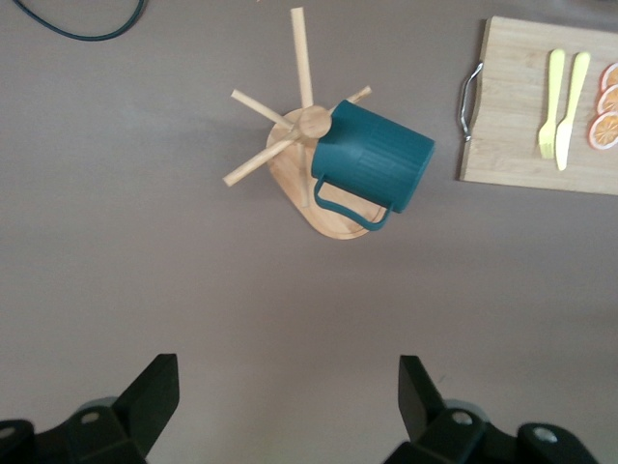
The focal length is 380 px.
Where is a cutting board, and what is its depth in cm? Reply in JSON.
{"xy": [500, 155], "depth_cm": 58.4}
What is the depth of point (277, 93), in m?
0.550
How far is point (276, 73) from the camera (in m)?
0.544
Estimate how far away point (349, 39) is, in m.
0.543
